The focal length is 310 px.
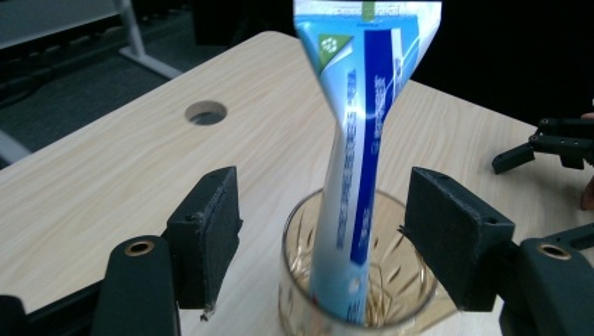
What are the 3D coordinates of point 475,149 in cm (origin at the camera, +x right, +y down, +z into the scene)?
(22.2, -2.4, 37.7)

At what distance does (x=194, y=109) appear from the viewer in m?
0.38

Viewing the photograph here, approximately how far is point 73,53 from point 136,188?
73.56 inches

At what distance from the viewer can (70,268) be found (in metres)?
0.23

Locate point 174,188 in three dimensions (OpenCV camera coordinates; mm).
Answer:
(-116, 19, 288)

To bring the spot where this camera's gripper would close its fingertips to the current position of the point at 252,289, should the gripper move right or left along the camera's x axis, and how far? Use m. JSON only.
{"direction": "left", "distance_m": 0.043}

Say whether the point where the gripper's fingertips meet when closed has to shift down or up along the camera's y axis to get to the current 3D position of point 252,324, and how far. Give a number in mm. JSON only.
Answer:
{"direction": "down", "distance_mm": 103}

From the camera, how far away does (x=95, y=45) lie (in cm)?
174.3

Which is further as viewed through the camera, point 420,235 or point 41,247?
point 41,247

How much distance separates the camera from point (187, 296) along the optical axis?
72 millimetres

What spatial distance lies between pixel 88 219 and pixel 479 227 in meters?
0.29

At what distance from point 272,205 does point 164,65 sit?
1.59m

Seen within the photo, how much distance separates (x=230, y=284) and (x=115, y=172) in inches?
6.43

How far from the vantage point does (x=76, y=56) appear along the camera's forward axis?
64.64 inches

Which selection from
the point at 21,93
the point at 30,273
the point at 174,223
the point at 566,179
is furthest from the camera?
the point at 21,93

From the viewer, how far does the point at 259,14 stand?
1.43 m

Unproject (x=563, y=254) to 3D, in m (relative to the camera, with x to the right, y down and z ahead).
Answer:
(0.055, 0.018, 0.062)

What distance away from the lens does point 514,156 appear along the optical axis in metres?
0.33

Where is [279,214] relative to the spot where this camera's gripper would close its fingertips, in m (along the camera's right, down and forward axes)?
(-0.026, 0.035, 0.166)

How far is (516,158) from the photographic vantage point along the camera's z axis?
331 mm

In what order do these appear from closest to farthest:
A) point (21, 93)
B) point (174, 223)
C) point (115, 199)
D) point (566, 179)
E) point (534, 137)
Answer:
point (174, 223) → point (115, 199) → point (534, 137) → point (566, 179) → point (21, 93)

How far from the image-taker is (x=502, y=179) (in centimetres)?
34.5

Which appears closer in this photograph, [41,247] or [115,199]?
[41,247]

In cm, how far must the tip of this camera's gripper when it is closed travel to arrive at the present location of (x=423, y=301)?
8.4

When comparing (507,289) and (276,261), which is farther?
(276,261)

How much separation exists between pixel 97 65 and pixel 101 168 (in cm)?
166.8

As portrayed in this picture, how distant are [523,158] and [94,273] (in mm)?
422
